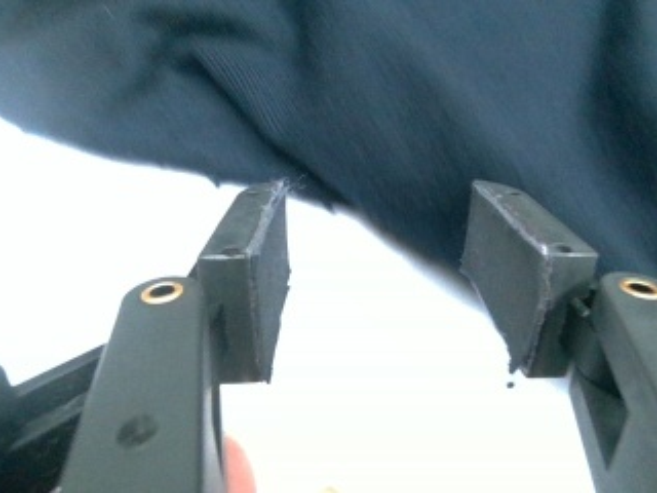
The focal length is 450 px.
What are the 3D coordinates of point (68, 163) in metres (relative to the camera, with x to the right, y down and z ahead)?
(-0.088, -0.028, 0.156)

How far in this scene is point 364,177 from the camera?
146mm

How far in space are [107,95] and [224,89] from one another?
3.9cm

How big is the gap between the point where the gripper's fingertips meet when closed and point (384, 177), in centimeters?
4.1

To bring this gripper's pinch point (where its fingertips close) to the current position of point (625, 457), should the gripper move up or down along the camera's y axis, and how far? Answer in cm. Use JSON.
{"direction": "down", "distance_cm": 3.4}

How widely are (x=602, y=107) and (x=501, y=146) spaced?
0.060m

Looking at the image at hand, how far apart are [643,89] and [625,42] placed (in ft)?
0.082

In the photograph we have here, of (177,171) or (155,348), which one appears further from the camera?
(177,171)

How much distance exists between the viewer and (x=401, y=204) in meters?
0.146

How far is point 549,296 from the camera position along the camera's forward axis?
0.080m

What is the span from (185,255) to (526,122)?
0.410 ft

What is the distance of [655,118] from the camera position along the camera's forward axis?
15.6 centimetres

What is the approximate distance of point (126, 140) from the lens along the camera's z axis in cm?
15.0

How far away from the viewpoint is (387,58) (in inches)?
5.53

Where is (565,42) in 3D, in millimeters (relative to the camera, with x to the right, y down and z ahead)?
(94, -81, 170)

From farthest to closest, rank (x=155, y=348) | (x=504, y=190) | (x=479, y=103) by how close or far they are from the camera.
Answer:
(x=479, y=103) → (x=504, y=190) → (x=155, y=348)

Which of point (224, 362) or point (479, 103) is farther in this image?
point (479, 103)

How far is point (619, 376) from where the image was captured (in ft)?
0.204

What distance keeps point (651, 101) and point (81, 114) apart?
20.0cm

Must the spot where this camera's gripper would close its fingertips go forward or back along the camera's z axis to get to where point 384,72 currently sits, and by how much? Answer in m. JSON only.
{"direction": "forward", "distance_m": 0.033}

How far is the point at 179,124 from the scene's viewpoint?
15.1 cm

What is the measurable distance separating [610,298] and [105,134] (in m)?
0.150

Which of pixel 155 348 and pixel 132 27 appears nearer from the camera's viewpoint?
pixel 155 348

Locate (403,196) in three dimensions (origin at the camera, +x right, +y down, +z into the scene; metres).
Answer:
(0.025, -0.016, 0.144)

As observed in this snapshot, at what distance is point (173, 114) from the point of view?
15.1cm

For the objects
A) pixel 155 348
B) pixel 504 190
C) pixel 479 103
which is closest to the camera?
pixel 155 348

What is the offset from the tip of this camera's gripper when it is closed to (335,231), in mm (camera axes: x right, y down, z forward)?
(-9, -1, 50)
